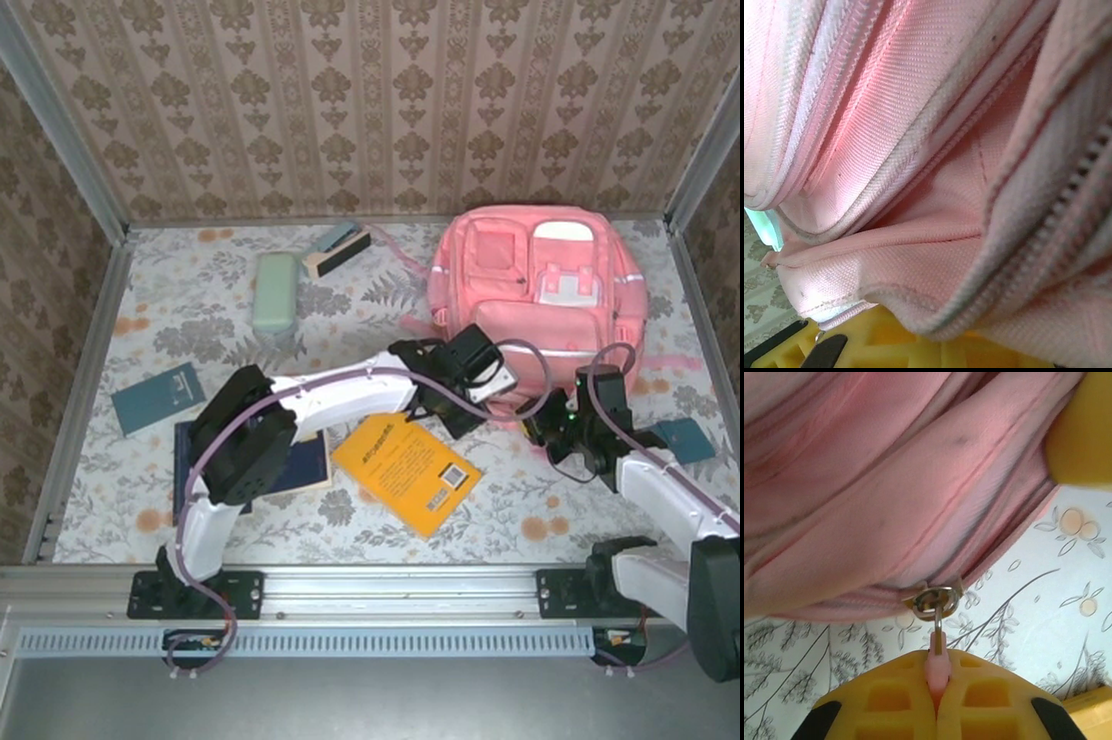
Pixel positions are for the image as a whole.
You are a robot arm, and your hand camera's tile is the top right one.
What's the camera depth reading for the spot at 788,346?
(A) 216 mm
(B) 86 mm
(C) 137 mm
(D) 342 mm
(C)
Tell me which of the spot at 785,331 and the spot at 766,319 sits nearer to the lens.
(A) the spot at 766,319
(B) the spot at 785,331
(B)
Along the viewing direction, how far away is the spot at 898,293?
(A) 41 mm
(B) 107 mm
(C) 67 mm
(C)
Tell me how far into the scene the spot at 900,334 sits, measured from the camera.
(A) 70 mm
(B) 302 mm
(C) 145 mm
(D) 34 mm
(A)
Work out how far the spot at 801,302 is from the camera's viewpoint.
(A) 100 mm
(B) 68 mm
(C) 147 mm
(A)
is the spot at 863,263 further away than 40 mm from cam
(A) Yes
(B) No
(A)
